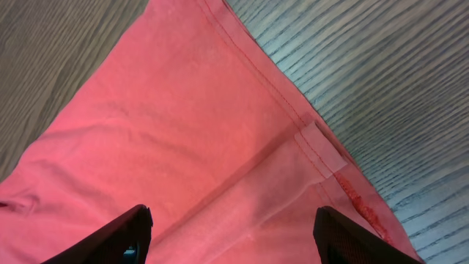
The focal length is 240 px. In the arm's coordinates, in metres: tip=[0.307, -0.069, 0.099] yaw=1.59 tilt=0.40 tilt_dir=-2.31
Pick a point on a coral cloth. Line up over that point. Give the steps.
Coral cloth: at (187, 135)
Where the gripper would land: (271, 153)
Error right in the image: about -0.078 m
Error up in the image: about 0.011 m
Image right, in the arm's axes = (cos(yaw), sin(yaw)) = (cos(1.59), sin(1.59)) = (-0.019, 1.000)
Image up, in the arm's axes = (-sin(yaw), cos(yaw)) = (-1.000, -0.019)
Move = error right * image right + error up * image up = -0.078 * (-0.019, 1.000) + 0.011 * (-1.000, -0.019) = (-0.010, -0.078) m
New position = tip + move = (0.307, -0.069) + (-0.010, -0.078) = (0.297, -0.147) m
Length of the move = sqrt((-0.010)^2 + (-0.078)^2) = 0.079 m
Lined up already (within 0.02 m)? 0.079 >= 0.02, so no
